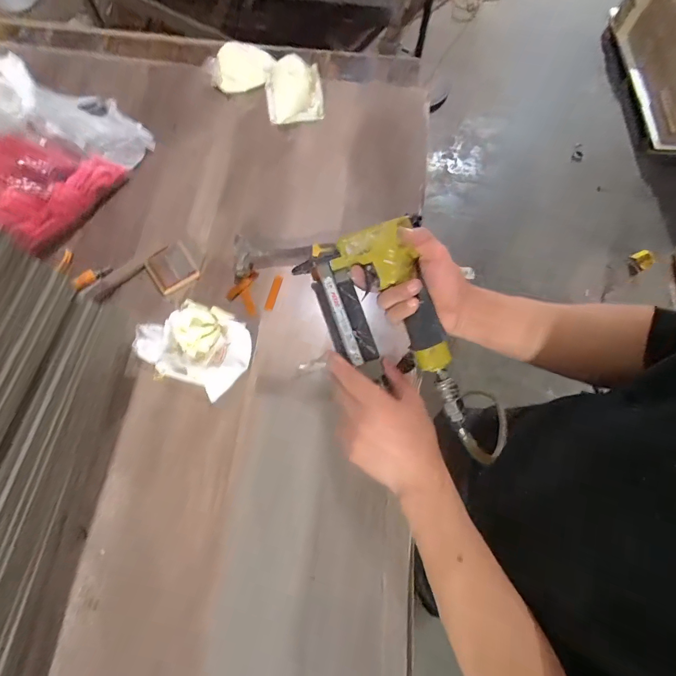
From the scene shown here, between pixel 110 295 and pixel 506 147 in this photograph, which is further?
pixel 506 147

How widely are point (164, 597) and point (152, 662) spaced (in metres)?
0.060

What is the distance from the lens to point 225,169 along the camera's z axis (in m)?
0.764

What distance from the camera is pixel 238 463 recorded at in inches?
24.51

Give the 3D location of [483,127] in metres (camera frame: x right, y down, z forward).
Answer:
(0.789, -1.142, 2.000)

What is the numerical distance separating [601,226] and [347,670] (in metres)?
2.073

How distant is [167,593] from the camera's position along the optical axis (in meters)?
0.461

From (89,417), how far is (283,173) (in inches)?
22.66

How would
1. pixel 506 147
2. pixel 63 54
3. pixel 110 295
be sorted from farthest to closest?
pixel 506 147 > pixel 63 54 > pixel 110 295

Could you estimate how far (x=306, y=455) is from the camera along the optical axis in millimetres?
666

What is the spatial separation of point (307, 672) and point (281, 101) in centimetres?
91.8

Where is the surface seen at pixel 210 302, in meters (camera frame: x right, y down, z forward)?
(-0.227, -0.064, 0.657)

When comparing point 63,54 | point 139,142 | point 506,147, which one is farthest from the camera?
point 506,147

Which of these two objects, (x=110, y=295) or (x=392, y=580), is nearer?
(x=392, y=580)

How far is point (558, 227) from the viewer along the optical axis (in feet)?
5.968

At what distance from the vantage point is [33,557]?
0.459 m

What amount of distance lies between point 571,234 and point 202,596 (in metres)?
2.019

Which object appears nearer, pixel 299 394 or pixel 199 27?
pixel 299 394

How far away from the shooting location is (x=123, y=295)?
639 mm

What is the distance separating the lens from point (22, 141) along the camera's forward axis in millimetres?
617

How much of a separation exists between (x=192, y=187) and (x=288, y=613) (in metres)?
0.749

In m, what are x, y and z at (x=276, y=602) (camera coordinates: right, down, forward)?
(-0.082, 0.356, 0.497)

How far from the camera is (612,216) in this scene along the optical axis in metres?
1.782
